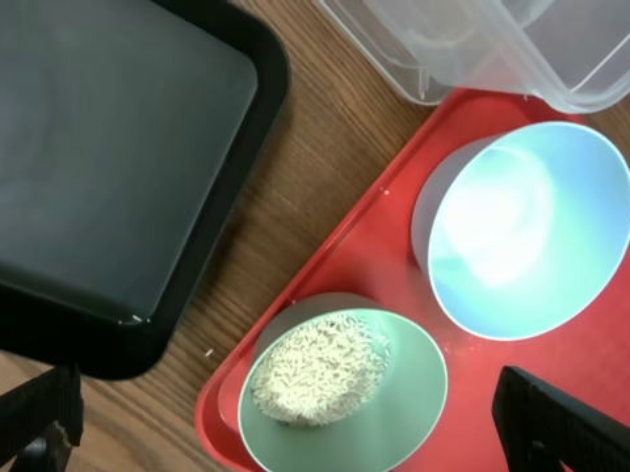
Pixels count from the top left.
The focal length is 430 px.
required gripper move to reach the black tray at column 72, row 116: Left by 10.7 cm, up by 3.4 cm, forward by 14.3 cm.
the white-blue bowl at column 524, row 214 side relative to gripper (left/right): Right.
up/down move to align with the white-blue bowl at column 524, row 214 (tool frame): Down by 3.2 cm.
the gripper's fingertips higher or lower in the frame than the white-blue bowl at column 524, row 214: Lower.
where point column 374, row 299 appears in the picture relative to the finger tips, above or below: Above.
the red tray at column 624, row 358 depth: 32.3 cm.
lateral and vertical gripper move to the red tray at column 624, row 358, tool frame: Right by 25.6 cm, down by 15.3 cm.
